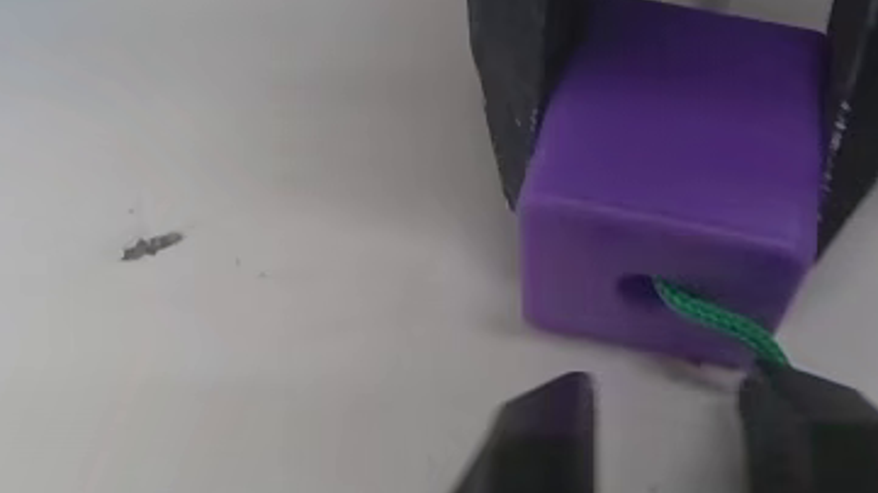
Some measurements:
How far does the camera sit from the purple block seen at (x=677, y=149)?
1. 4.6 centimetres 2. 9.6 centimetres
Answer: 2
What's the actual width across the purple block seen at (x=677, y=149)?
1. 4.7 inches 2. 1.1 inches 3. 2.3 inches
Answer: 2
